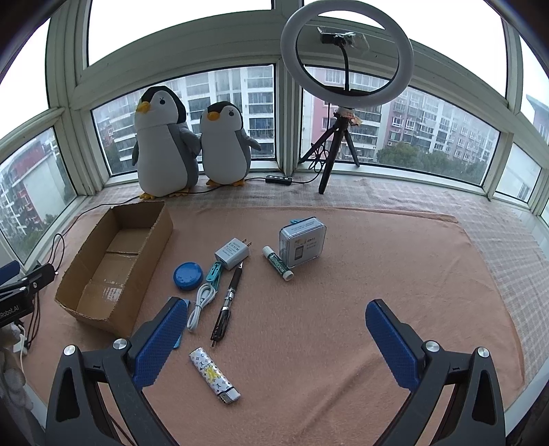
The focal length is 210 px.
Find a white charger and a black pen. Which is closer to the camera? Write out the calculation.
White charger: at (232, 254), depth ≈ 33.6 cm
Black pen: at (228, 302), depth ≈ 28.9 cm
Compare the depths: 28.9 < 33.6
Closer: black pen
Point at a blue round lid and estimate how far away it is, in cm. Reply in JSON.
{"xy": [187, 276], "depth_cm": 31.3}
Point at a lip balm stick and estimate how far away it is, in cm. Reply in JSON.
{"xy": [278, 268], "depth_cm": 32.8}
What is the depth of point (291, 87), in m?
0.41
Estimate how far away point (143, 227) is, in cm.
41.2
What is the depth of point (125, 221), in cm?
40.2
